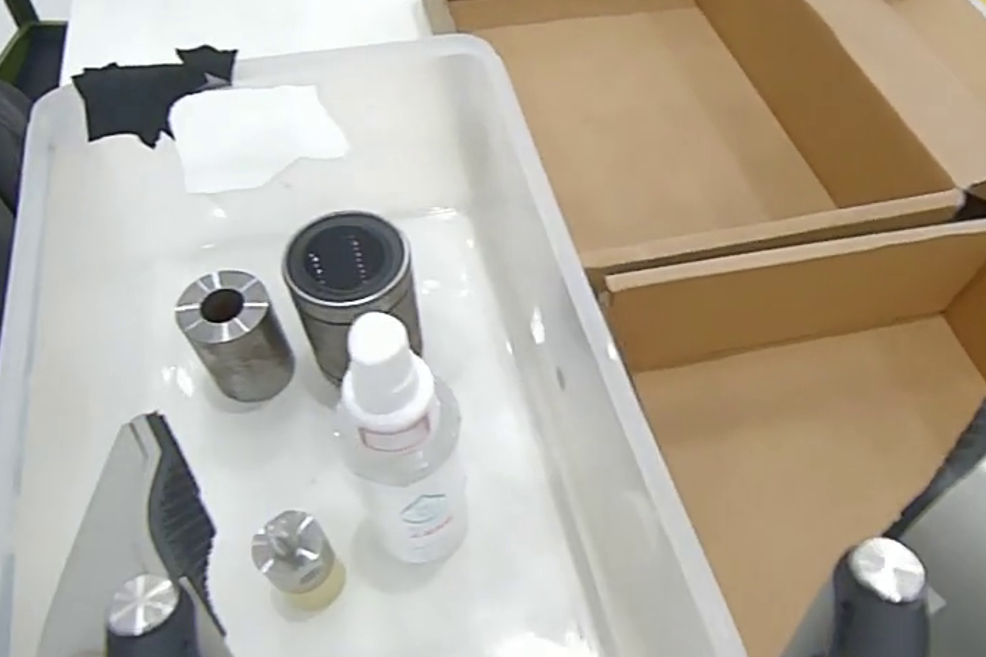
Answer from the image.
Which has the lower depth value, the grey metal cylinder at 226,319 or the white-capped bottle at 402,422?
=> That would be the white-capped bottle.
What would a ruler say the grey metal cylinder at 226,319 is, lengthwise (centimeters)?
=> I'd guess 6.0 centimeters.
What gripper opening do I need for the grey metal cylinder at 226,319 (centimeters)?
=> It's about 3.4 centimeters across.
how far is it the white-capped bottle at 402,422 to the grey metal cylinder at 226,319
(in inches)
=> Best guess: 6.0 inches.
